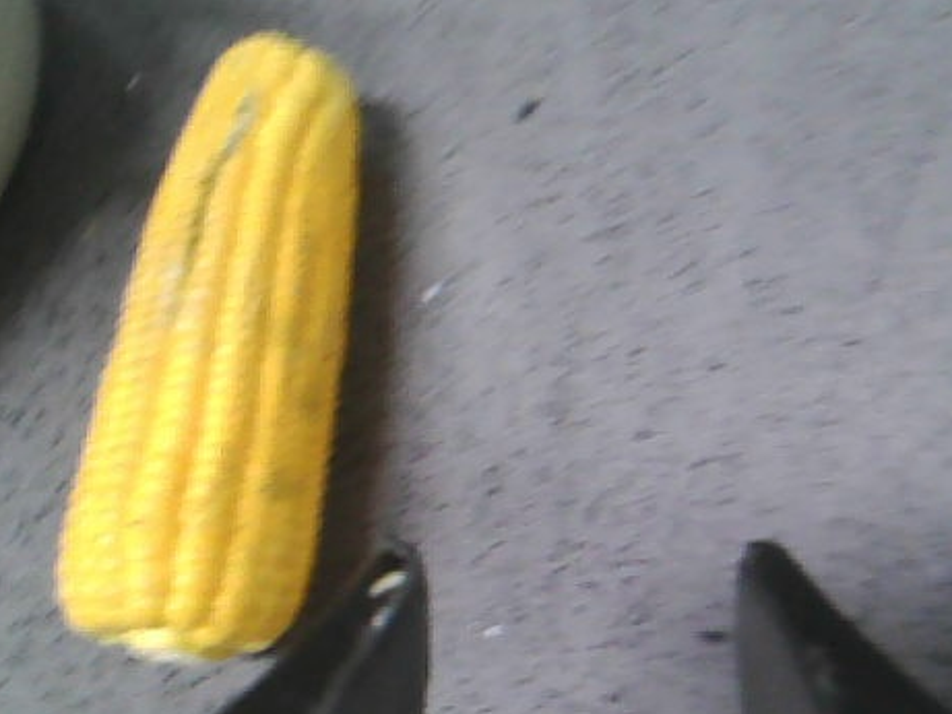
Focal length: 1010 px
how big is the corn seen at [199, 483] lengthwise
Use mm.
146

From this vantage point, how far off is the corn seen at [199, 483] in mm?
195

